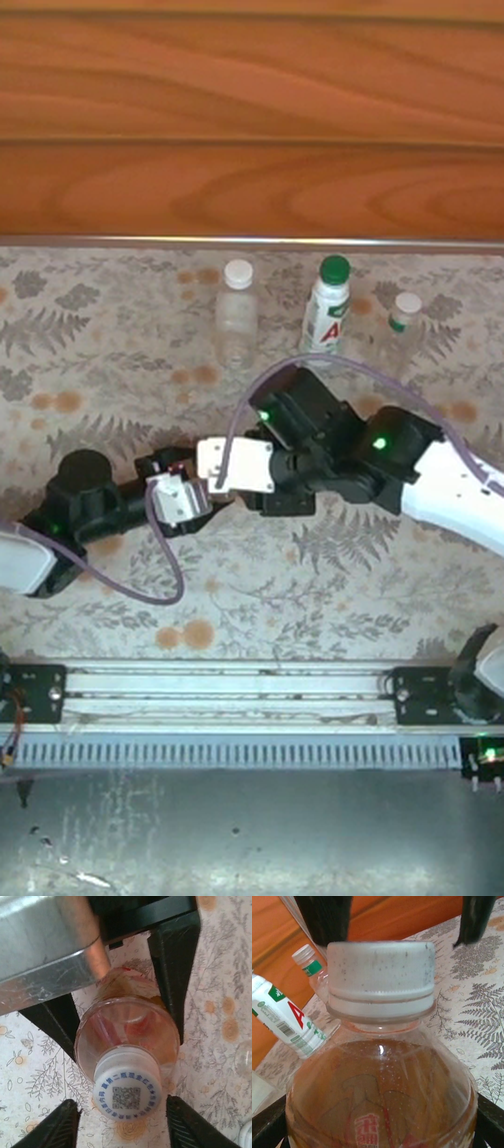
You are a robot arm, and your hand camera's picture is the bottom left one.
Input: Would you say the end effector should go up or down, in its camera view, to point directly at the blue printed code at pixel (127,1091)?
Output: It's up.
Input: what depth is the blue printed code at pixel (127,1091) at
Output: That's 8.9 centimetres.
